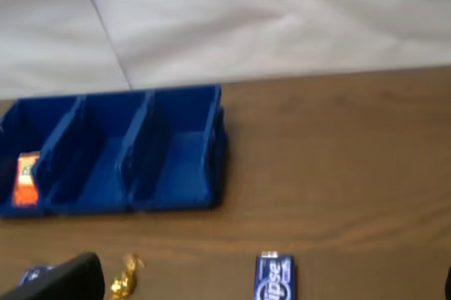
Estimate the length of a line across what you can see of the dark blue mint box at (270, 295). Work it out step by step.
Real size ≈ 3.9 cm
Opposite edges: (254, 295), (296, 295)
Size in the image = 296 - 254 = 42 px
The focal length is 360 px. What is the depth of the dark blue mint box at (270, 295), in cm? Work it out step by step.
Depth = focal length * real size / size in the image = 360 * 3.9 / 42 = 33.4 cm
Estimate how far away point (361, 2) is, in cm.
55.4
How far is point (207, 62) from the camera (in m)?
0.624
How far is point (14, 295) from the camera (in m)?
0.068
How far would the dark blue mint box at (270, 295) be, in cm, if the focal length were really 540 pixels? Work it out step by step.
Depth = focal length * real size / size in the image = 540 * 3.9 / 42 = 50.1 cm
